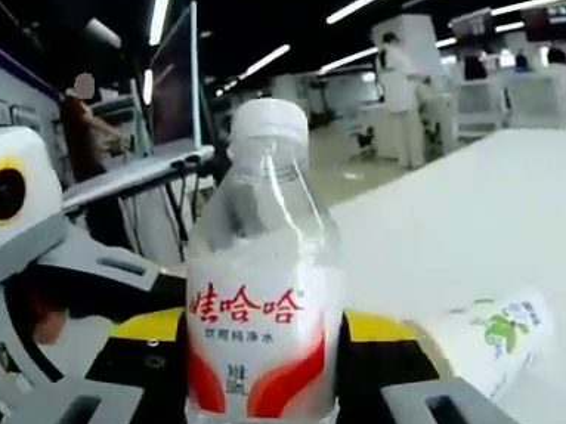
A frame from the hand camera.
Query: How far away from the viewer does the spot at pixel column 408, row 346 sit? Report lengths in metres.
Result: Estimated at 0.084 metres.
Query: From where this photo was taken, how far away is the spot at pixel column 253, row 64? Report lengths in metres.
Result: It's 4.902 metres away.
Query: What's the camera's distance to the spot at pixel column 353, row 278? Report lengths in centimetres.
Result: The camera is 31.1 centimetres from the spot at pixel column 353, row 278.
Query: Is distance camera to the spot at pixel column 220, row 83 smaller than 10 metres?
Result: Yes.
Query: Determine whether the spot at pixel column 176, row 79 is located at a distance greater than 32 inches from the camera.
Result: No.
